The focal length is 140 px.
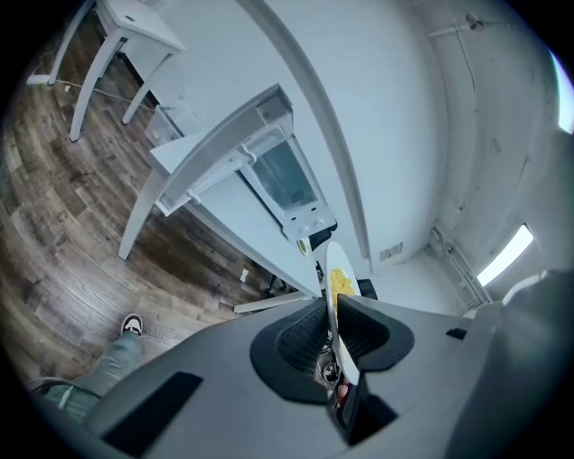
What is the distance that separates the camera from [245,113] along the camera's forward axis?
0.124 m

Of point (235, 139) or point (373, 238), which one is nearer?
point (235, 139)

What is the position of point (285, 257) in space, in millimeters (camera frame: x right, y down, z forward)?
(-8, 127, 617)

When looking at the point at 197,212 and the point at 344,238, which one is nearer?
the point at 197,212

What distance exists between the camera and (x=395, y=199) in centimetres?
171.2

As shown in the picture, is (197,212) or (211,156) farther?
(197,212)

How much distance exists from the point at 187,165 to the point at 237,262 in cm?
137.2

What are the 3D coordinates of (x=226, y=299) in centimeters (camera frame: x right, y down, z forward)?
(-53.1, 61.2, 106.4)

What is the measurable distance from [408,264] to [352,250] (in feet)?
6.583

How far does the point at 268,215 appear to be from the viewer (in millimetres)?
639

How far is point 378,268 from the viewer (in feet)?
10.208

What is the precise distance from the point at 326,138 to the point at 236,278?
5.676ft

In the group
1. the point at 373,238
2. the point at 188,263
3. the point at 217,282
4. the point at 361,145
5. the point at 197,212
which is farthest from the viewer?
the point at 373,238

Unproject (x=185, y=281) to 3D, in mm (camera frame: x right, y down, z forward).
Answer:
(-734, 376, 826)

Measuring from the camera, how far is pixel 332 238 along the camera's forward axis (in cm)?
229.0

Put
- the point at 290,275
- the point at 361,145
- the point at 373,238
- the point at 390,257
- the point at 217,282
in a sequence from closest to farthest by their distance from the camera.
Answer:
the point at 290,275 < the point at 217,282 < the point at 361,145 < the point at 373,238 < the point at 390,257

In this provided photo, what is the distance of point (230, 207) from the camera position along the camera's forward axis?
39.9 centimetres

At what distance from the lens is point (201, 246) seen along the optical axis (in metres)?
1.081

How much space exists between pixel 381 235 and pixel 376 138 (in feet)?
5.631

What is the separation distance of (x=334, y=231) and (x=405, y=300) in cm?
262.9

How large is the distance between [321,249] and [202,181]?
7.816ft

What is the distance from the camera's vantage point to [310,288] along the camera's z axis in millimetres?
741

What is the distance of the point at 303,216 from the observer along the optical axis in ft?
2.155
